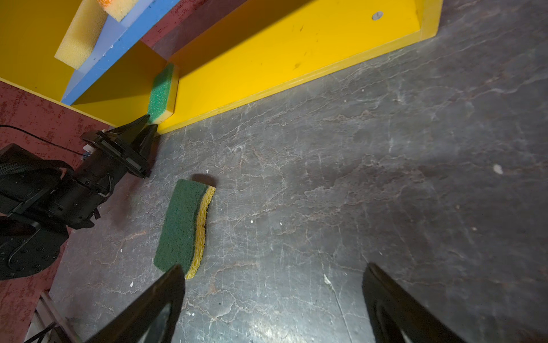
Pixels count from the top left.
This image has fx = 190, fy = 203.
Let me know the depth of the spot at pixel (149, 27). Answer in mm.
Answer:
180 millimetres
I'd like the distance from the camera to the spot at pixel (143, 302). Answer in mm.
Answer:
70 millimetres
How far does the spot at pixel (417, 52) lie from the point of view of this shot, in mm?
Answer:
174 millimetres
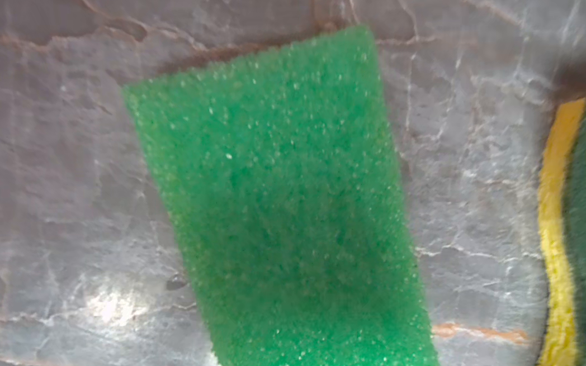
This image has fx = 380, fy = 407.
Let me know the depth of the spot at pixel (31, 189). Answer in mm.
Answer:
121 millimetres
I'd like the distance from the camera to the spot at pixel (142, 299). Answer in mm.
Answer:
126 millimetres
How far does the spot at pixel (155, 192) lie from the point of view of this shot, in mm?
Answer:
124 millimetres
